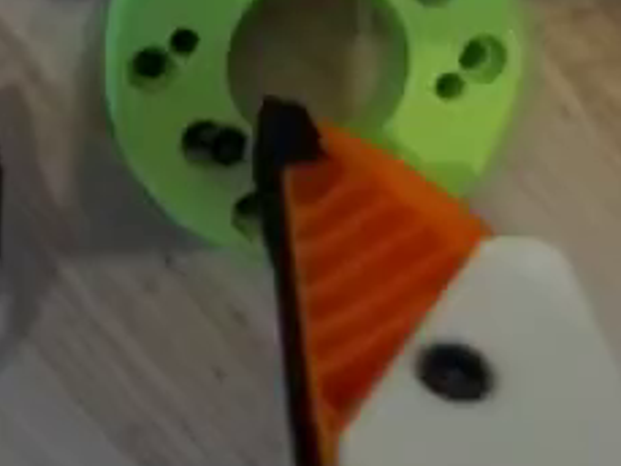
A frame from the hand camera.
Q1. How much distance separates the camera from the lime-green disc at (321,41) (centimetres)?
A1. Maybe 22.5 cm.

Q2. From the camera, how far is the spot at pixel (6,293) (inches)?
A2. Close to 8.9 in.

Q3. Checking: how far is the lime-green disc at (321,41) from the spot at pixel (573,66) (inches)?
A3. 2.4 in

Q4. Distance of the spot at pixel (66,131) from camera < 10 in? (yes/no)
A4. Yes.

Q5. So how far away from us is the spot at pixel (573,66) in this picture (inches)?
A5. Estimated at 9.6 in.

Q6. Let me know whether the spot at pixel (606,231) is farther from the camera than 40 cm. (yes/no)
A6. No.

